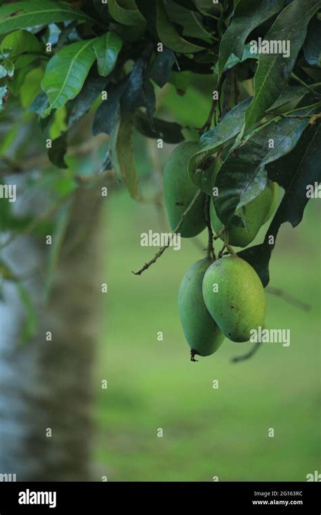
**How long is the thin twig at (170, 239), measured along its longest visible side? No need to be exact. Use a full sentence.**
The overall length of the thin twig at (170, 239) works out to 109 mm.

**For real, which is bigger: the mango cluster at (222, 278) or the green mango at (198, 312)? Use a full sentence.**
Between the mango cluster at (222, 278) and the green mango at (198, 312), the one that would be longer end to end is the mango cluster.

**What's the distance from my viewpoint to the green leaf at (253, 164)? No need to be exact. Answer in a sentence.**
The camera's distance to the green leaf at (253, 164) comes out to 1165 mm.

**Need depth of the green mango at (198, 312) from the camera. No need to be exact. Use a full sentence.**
The green mango at (198, 312) lies at roughly 1212 mm from the camera.

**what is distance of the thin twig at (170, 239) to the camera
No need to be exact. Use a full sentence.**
From where the picture was taken, the thin twig at (170, 239) is about 1196 mm away.

